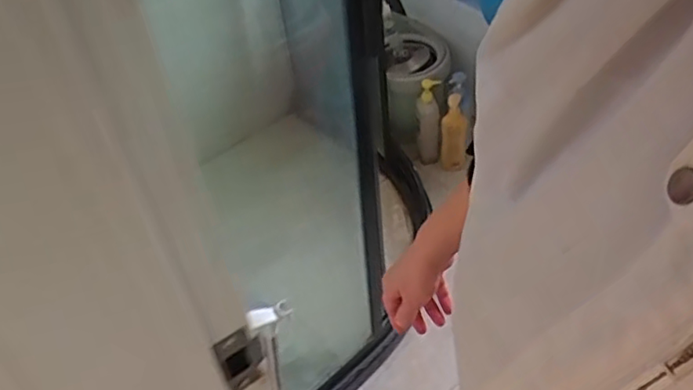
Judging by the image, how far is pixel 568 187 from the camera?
0.25 m

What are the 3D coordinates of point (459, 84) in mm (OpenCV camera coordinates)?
(284, -278, 1573)

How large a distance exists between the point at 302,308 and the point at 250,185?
14.77 inches

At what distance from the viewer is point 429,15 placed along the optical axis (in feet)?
5.68

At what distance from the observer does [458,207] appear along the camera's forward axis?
612mm

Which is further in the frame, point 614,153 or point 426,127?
point 426,127

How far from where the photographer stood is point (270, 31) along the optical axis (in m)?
1.66

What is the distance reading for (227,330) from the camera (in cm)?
158.3

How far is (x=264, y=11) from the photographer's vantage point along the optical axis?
5.297 feet

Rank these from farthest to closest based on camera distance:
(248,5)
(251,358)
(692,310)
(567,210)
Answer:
(248,5) > (251,358) > (567,210) > (692,310)

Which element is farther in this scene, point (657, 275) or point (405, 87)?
point (405, 87)

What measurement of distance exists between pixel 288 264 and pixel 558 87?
1413 mm

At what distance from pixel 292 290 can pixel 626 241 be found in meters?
1.40

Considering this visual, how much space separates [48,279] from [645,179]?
1.45 m

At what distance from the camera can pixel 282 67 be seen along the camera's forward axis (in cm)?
175.6

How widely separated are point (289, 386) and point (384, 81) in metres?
0.73

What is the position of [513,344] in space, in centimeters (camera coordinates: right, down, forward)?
(6.9, 6.2, 25.9)

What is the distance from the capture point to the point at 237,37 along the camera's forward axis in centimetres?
159.4

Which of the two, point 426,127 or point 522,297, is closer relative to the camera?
point 522,297

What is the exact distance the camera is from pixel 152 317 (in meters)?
1.61

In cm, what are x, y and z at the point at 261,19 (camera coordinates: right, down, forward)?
(-22.0, -45.6, 162.6)

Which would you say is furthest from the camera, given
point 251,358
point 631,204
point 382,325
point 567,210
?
point 382,325
